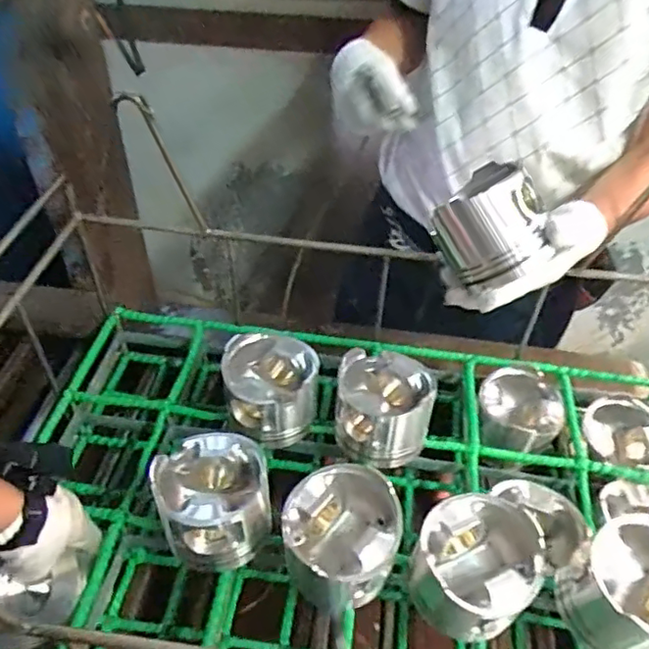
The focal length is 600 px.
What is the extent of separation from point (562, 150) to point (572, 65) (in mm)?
100

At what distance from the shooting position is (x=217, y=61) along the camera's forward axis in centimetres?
125.4

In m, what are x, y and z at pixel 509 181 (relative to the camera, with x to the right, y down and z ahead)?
(0.174, -0.134, 0.565)

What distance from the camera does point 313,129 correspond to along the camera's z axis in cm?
115.0

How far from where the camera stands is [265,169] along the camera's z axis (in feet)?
4.190

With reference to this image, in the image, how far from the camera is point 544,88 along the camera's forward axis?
0.739m

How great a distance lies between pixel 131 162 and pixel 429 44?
1.868 feet

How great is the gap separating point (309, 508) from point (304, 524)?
0.016 metres

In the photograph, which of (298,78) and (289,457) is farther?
(298,78)

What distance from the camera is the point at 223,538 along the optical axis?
59.2 centimetres

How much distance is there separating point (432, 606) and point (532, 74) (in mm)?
624

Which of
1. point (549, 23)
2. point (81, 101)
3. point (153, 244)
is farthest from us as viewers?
point (153, 244)

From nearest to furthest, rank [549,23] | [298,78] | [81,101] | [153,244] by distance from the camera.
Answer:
[549,23] < [81,101] < [298,78] < [153,244]

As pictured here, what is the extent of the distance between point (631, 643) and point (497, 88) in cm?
63.2

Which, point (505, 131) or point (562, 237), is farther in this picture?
point (505, 131)

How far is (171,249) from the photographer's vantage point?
152.2cm

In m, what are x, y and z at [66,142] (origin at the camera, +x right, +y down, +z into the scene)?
(-0.438, -0.308, 1.020)

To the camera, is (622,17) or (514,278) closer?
(514,278)

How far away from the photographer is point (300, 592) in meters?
0.619

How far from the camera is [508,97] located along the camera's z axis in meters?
0.763

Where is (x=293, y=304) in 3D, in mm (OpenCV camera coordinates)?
(-57, -37, 1114)

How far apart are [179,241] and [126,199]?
0.329 meters

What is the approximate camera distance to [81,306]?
1069 millimetres
